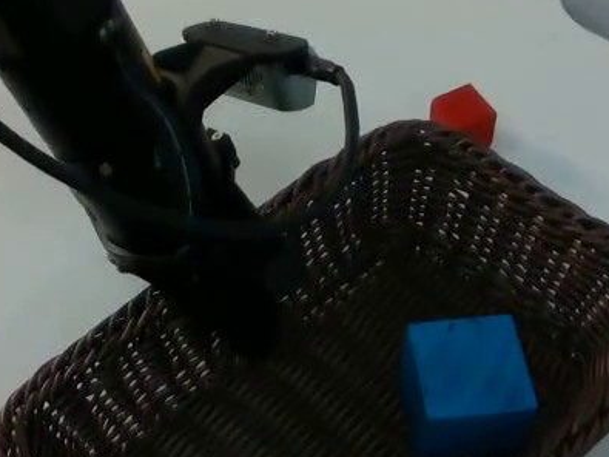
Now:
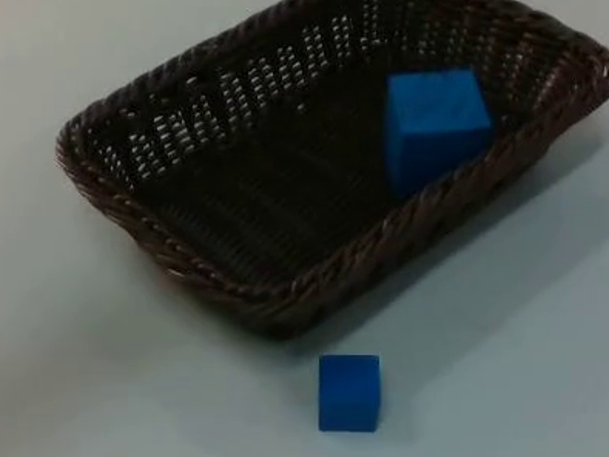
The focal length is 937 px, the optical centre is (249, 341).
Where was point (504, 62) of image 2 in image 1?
[546, 267]
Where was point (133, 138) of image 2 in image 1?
[92, 397]
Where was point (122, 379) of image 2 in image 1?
out of view
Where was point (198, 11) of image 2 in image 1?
hidden
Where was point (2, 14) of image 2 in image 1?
out of view
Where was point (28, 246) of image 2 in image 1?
out of view
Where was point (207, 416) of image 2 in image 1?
out of view
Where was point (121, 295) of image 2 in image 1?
out of view
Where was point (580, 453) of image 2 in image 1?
out of view
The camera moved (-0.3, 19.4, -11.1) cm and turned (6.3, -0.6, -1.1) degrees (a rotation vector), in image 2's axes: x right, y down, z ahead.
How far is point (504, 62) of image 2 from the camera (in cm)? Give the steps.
Match in image 1: (546, 267)
Lens distortion: small
With the camera's turn undone = (546, 267) rotated by (-6.3, 0.6, 1.1) degrees = (557, 376)
Disparity in y = 376 - 62 = 314 px
Pixels from centre = 376 - 341 = 35 px
Depth = (focal length * move down - pixels from centre * move ahead) / disparity = (937 * 19.4 - 35 * (-11.1)) / 314 = (18177.8 - (-388.5)) / 314 = 18566.3 / 314 = 59.1 cm
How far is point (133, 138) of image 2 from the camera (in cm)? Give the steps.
Match in image 1: (92, 397)
Lens distortion: small
With the camera's turn undone = (92, 397) rotated by (-6.3, 0.6, 1.1) degrees = (98, 498)
Disparity in y = 498 - 138 = 360 px
Pixels from centre = 498 - 341 = 157 px
Depth = (focal length * move down - pixels from centre * move ahead) / disparity = (937 * 19.4 - 157 * (-11.1)) / 360 = (18177.8 - (-1742.7)) / 360 = 19920.5 / 360 = 55.3 cm
